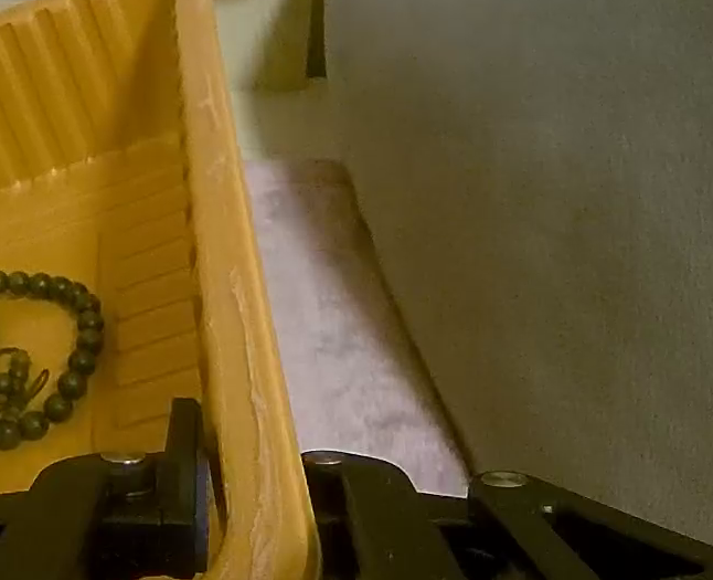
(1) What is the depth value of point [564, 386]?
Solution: 22.8 centimetres.
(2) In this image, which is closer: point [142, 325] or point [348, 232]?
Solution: Point [142, 325].
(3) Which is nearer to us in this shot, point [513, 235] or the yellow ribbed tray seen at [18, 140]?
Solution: Point [513, 235].
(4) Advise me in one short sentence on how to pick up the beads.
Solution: Grip the strand gently and lift it slowly so that the cord isn't strained.
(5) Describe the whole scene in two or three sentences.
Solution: A yellow-orange plastic container with ribbed sides fills the left of the view, with a string of dark round beads lying inside it. To its right are a pale, soft-looking surface and a large grey-brown surface. Black gripper parts with metal fasteners run along the bottom edge, on both sides of the container's wall.
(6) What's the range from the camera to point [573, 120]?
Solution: 22.5 centimetres.
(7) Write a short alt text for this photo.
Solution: A black gripper straddles the wall of a yellow-orange plastic container holding a string of dark beads.
